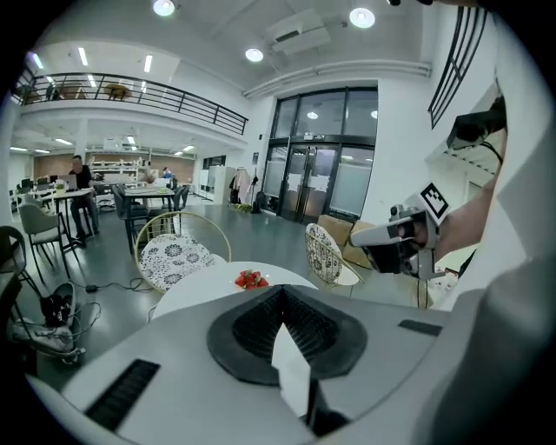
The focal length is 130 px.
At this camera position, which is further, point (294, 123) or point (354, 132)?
point (294, 123)

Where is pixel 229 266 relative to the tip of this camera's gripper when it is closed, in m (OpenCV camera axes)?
(-0.200, 0.120, 0.361)

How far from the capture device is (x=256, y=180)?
13.853ft

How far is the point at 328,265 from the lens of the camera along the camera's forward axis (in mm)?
725

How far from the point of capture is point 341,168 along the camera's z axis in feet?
10.588

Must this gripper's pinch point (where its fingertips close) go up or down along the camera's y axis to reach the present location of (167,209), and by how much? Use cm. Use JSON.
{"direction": "up", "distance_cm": 24.4}

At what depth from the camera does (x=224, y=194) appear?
15.452 ft

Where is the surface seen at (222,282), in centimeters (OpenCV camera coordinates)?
(-18.3, 19.8, 38.0)

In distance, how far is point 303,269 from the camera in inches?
69.90

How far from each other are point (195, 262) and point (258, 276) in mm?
515

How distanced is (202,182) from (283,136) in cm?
436.6

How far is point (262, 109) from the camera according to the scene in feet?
12.949

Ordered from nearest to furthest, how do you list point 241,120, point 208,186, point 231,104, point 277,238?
point 277,238 → point 231,104 → point 241,120 → point 208,186

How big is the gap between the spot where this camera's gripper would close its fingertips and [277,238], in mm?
2603

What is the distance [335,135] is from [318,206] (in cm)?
207.7

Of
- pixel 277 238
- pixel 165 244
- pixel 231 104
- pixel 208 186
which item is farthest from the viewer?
pixel 208 186

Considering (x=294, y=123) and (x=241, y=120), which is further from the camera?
(x=241, y=120)

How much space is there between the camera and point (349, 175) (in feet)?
10.320

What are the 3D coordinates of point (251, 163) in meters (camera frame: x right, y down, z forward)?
(-1.029, -2.086, 4.475)

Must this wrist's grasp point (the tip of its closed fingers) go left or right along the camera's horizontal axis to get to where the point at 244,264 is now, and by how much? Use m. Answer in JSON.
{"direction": "left", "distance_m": 0.150}

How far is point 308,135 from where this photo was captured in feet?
11.406

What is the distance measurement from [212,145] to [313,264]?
220.78 inches

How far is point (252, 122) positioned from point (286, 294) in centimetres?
574.8

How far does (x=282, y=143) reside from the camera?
13.166 ft

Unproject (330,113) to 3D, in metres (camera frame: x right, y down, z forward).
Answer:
(1.484, -3.172, 3.070)

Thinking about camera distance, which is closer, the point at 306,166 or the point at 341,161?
the point at 341,161

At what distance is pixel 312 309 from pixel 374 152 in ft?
11.751
